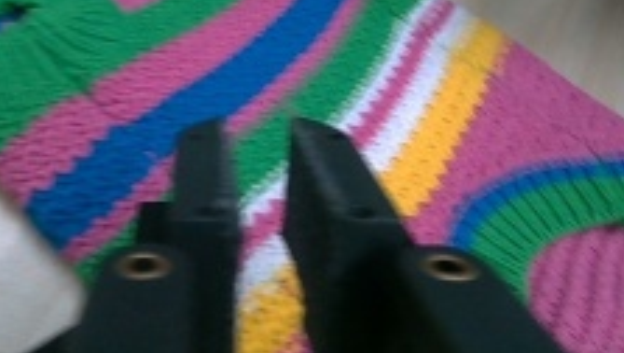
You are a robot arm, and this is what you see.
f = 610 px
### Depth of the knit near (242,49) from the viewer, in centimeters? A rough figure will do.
18 cm

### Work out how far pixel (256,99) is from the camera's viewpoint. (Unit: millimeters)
169 mm

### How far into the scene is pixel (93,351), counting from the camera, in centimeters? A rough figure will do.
6 cm

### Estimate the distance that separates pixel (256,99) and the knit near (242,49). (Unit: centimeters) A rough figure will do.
2 cm

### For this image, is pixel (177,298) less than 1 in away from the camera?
Nope

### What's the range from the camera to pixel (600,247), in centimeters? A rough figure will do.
19 cm

